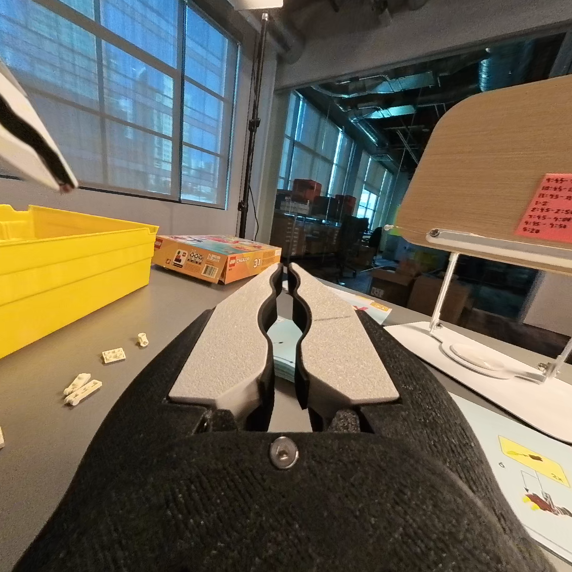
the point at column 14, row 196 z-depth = 198 cm
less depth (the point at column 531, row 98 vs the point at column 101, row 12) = the point at column 531, row 98
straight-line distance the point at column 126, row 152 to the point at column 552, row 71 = 437 cm
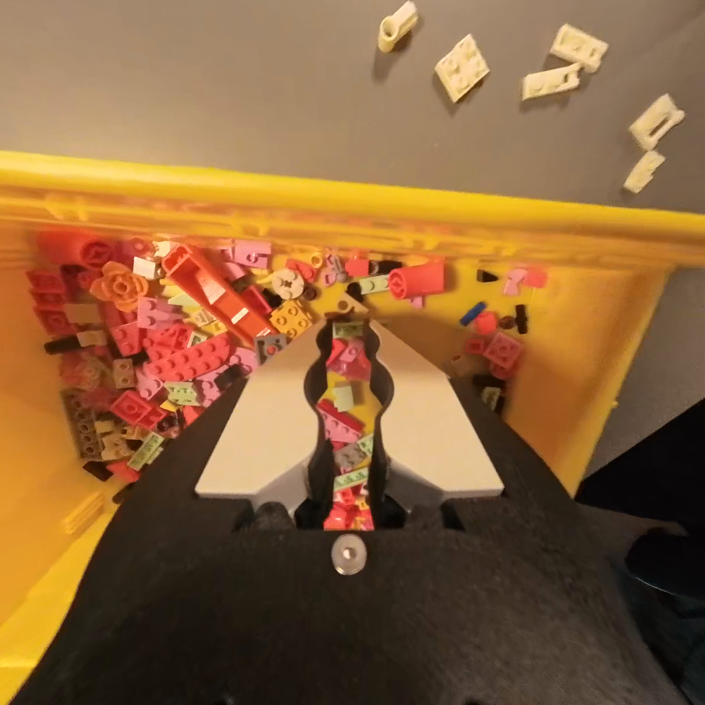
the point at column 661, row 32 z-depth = 13 cm
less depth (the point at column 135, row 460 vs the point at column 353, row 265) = the point at column 353, row 265
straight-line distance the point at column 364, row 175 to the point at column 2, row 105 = 16 cm
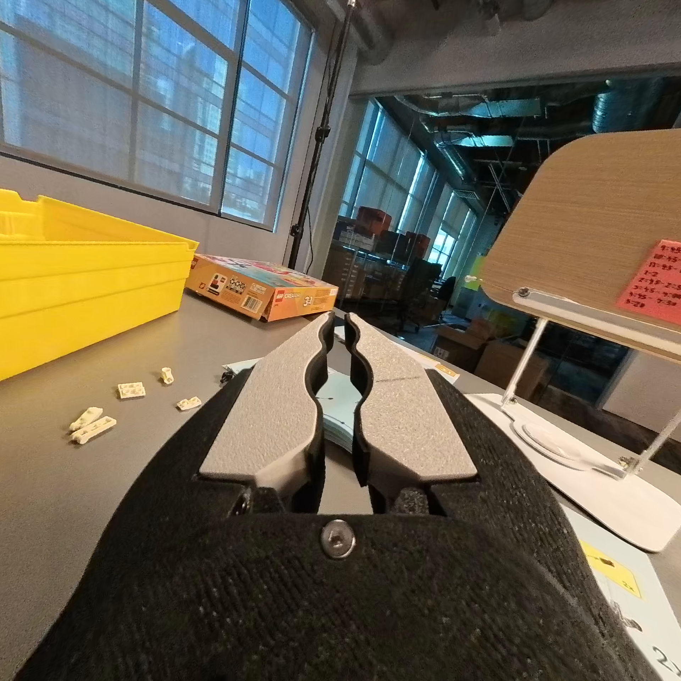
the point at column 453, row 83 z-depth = 253 cm
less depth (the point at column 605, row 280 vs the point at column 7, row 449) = the point at column 7, row 449
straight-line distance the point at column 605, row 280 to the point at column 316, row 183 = 355 cm
